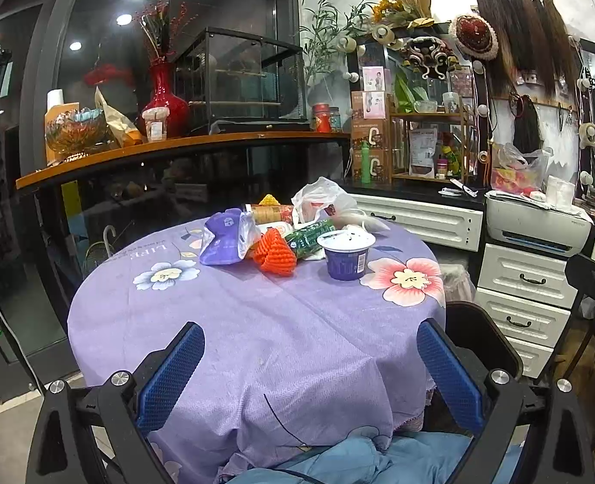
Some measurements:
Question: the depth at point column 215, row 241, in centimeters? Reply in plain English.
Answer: Point column 215, row 241 sits about 50.2 cm away.

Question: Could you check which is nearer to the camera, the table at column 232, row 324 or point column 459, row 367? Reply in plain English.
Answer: Looks like point column 459, row 367.

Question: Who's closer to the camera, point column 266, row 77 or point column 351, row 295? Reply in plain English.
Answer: Point column 351, row 295 is closest.

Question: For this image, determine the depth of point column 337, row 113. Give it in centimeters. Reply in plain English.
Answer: 133.4 cm, roughly.

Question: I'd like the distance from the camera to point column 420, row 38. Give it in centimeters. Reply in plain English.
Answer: Around 80.6 cm.

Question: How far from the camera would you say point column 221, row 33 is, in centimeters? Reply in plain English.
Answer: Roughly 86.1 cm.

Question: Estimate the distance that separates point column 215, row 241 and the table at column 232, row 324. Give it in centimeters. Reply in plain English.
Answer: Straight line: 22.8 cm.

